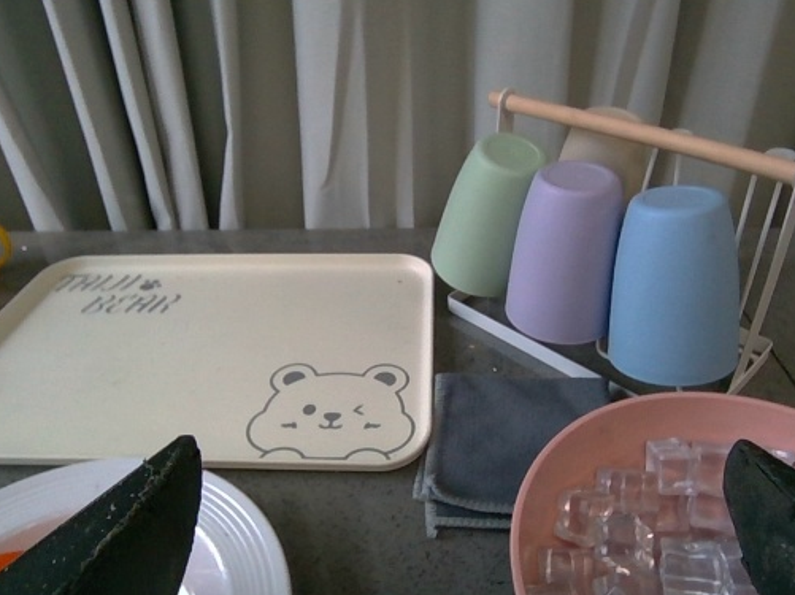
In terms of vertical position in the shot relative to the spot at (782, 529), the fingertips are further up.
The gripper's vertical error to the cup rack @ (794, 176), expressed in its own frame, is 1.6 in down.
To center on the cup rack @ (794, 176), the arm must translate right.
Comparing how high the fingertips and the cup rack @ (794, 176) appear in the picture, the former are lower.
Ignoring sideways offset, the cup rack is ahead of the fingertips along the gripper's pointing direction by 10.6 in.
